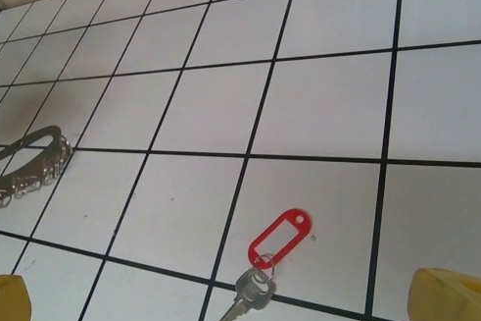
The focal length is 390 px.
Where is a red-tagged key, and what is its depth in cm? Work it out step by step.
Pixel: (297, 217)
Edges: (252, 264), (307, 213)
Size in the image = √((307 - 252)² + (264 - 213)²) = 75 px
True size ≈ 5.0 cm
Distance = focal length × true size / size in the image = 390 × 5.0 / 75 = 26.0 cm
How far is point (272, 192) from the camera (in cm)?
28.0
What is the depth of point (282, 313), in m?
0.23
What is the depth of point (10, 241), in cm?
37.5
